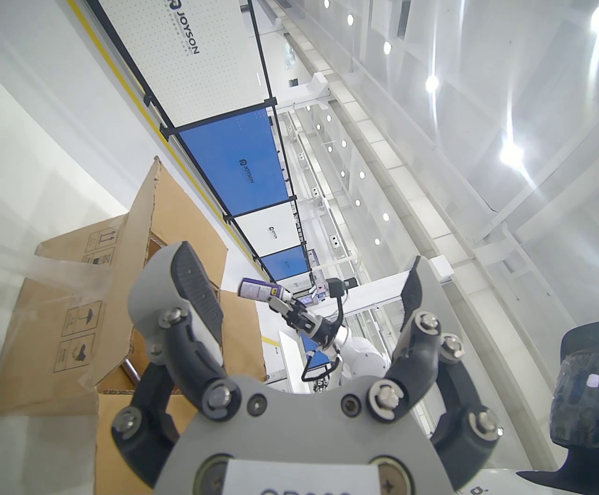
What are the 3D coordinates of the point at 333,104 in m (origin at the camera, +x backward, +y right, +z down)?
(-6.938, 0.943, -4.520)

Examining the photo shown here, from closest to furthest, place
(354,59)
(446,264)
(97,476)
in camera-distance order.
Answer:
(97,476)
(446,264)
(354,59)

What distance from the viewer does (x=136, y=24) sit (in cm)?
148.7

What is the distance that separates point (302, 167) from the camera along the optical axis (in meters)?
6.990

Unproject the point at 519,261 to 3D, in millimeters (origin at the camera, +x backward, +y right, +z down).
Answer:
(-3567, 3644, 242)

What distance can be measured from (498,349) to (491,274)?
52.58 inches

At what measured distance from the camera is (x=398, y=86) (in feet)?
15.708

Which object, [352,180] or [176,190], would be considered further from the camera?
[352,180]

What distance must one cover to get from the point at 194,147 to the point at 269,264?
2.641 metres

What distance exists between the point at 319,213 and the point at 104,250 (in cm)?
647.0

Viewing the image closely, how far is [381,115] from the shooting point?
5.633 metres

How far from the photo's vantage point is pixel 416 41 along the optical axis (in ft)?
12.703

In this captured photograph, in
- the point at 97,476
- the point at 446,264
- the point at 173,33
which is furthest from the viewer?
the point at 446,264

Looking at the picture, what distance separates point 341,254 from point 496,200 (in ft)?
12.039

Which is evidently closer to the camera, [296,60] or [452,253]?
[452,253]

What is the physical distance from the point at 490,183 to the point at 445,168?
0.964 meters

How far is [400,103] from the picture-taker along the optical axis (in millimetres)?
4914

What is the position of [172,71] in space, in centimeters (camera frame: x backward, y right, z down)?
(-179.3, -110.8, -148.4)

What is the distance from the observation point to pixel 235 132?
236.0 centimetres

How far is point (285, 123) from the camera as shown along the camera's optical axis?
7287 millimetres

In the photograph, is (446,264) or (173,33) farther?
(446,264)

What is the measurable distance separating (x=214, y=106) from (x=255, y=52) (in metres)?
0.600

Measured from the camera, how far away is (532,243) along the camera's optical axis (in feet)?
10.774
